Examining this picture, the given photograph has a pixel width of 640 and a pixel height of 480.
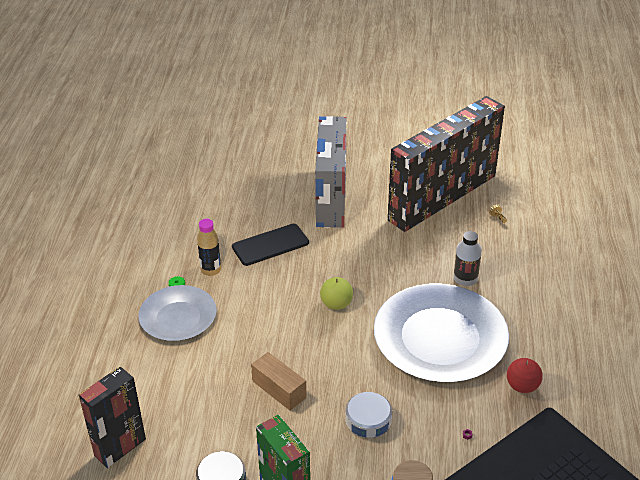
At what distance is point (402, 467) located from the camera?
159.0cm

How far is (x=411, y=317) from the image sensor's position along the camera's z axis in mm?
2033

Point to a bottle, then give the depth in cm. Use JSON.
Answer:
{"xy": [467, 260], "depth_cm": 205.9}

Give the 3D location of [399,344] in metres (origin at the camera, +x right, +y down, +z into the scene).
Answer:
(0.157, 0.206, 1.974)

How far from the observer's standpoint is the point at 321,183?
216.8cm

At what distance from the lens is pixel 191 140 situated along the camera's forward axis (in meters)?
2.504

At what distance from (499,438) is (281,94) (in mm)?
1206

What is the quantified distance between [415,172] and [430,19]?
96.2cm

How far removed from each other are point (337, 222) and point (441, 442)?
2.036ft

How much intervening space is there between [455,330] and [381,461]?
0.353 m

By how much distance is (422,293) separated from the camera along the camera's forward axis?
81.49 inches

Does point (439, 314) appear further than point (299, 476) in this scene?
Yes

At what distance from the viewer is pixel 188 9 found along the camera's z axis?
3.007 metres

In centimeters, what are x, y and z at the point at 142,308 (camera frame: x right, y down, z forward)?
(-36.1, 13.9, 203.9)

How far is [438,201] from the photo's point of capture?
2.267m

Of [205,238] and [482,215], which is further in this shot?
[482,215]

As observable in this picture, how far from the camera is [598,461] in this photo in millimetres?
1757
